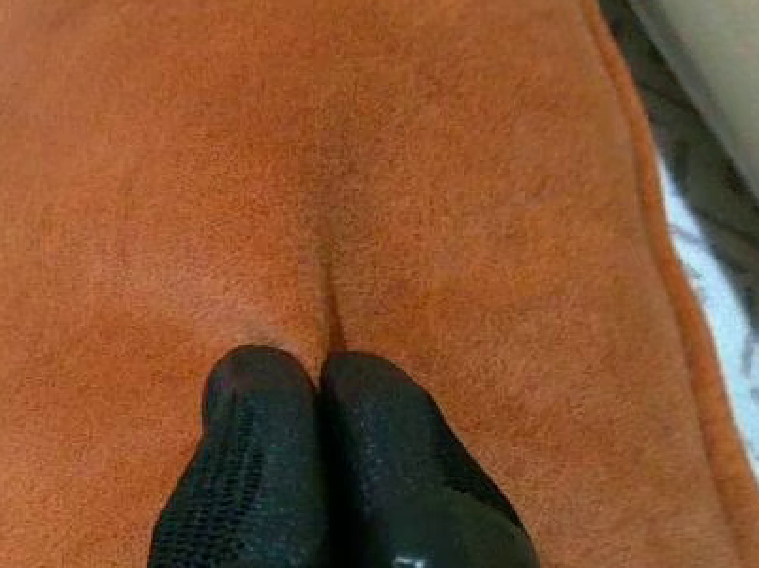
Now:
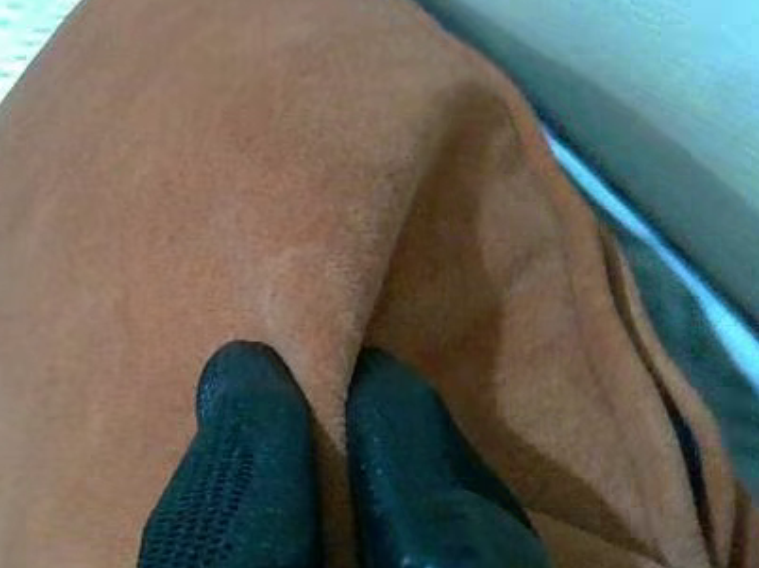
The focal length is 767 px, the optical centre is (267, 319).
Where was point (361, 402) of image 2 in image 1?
on the gripper
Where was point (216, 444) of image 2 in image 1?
on the gripper
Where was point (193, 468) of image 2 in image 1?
on the gripper
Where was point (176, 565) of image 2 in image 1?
on the gripper
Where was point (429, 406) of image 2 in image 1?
on the gripper
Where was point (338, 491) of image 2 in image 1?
on the gripper
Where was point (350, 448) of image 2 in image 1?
on the gripper
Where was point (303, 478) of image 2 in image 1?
on the gripper
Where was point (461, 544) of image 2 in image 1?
on the gripper
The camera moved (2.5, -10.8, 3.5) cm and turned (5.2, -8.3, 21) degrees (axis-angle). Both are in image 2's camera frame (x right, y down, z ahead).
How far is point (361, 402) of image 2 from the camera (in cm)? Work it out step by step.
In image 1: it moves with the camera, so can't triangulate
Depth by eye ≈ 8.4 cm
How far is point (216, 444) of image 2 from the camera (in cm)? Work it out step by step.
In image 1: it moves with the camera, so can't triangulate
Depth by eye ≈ 7.6 cm
